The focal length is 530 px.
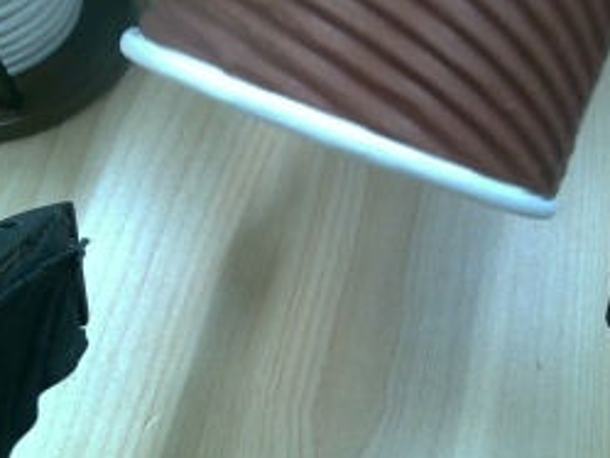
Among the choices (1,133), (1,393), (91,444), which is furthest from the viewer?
(1,133)

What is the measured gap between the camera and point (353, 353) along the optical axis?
0.585 feet

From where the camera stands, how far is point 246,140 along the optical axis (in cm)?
19.8

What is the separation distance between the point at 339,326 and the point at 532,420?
72 mm

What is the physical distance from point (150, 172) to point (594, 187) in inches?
6.88

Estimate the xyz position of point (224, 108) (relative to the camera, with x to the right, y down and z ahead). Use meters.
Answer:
(-0.031, -0.046, 0.201)

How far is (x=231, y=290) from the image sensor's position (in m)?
0.18

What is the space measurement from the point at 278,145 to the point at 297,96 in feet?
0.43

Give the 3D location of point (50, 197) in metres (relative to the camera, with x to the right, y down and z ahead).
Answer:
(-0.087, -0.011, 0.179)

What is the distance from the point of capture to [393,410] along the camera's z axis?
17.5 cm

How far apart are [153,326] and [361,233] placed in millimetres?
78

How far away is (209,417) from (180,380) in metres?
0.01

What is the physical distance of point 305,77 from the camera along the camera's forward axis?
6.9 centimetres

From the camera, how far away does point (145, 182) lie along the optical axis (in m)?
0.19

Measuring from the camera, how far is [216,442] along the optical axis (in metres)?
0.16

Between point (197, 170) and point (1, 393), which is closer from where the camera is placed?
point (1, 393)

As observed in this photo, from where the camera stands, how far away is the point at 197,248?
18.1cm

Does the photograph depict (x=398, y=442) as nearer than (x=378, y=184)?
Yes

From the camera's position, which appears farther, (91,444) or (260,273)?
(260,273)

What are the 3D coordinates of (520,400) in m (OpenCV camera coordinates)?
(0.073, 0.058, 0.183)

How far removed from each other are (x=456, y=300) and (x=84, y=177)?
0.14m

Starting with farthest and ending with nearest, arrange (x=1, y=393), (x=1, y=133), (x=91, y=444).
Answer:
(x=1, y=133) > (x=91, y=444) > (x=1, y=393)

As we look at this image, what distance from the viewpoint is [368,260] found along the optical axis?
190 mm
